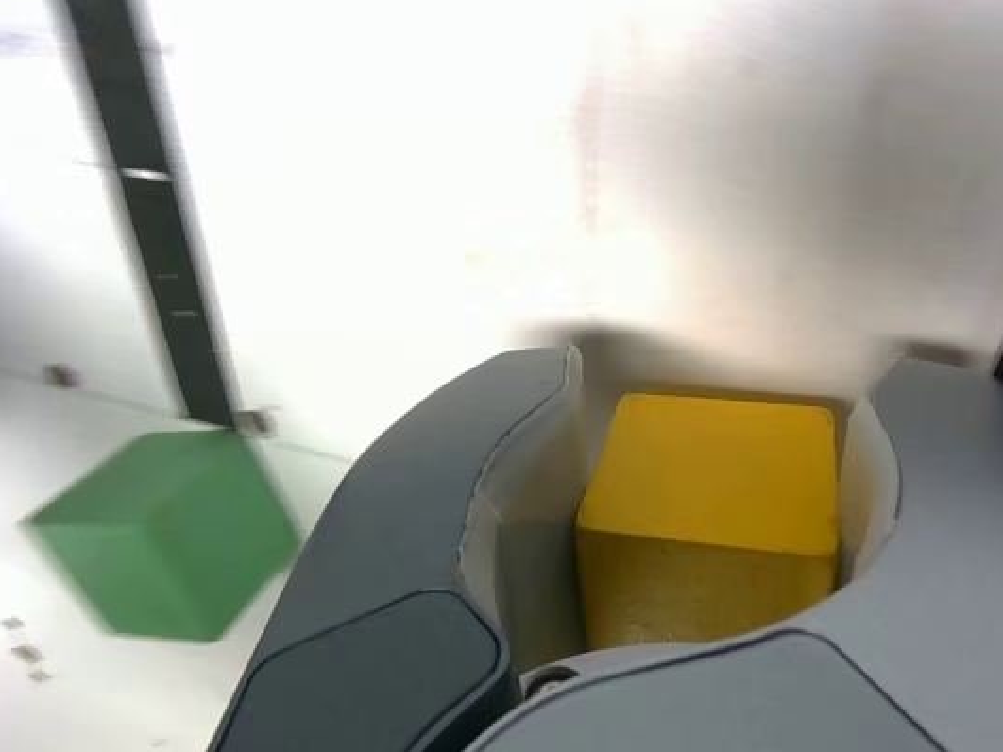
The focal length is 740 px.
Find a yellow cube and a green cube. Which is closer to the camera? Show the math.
Yellow cube: pixel (709, 507), depth ≈ 11.7 cm
Green cube: pixel (176, 529), depth ≈ 17.8 cm
Comparison: 11.7 < 17.8
Closer: yellow cube
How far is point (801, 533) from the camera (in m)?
0.111
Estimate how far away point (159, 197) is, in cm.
16.4
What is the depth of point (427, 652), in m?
0.070
